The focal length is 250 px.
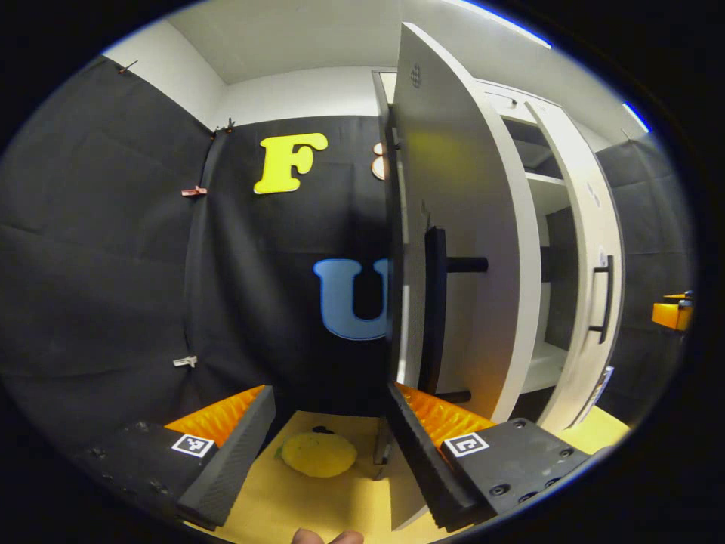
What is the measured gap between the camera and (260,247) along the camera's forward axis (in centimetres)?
83.0

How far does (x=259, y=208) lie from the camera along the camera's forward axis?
834mm

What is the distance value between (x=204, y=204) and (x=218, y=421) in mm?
943

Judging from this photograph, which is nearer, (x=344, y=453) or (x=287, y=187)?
(x=344, y=453)

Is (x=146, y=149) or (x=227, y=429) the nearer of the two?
(x=227, y=429)

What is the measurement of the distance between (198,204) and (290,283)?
516mm

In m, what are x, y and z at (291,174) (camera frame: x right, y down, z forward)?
(-0.274, -0.445, 0.865)

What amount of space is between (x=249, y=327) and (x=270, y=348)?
0.121 m

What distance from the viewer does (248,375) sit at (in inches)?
30.61

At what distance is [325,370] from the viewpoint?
84.6 centimetres

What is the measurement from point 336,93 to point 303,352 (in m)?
1.410

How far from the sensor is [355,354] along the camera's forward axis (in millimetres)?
860

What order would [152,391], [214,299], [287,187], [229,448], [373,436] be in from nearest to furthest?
1. [229,448]
2. [152,391]
3. [373,436]
4. [214,299]
5. [287,187]

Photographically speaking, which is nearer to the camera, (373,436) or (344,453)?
(344,453)

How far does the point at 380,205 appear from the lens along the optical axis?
2.921ft

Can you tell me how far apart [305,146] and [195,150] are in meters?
0.472

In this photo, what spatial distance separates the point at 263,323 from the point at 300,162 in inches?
29.16

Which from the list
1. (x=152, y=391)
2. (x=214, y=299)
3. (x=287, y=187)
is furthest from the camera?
(x=287, y=187)

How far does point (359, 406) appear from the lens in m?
0.845

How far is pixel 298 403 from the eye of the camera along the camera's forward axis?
82.2 centimetres

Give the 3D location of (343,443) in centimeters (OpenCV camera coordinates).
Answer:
(-3.1, 54.1, 51.4)

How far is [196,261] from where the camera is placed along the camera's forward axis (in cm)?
71.8

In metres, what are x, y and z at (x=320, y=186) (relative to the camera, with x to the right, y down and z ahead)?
(-0.155, -0.381, 0.878)
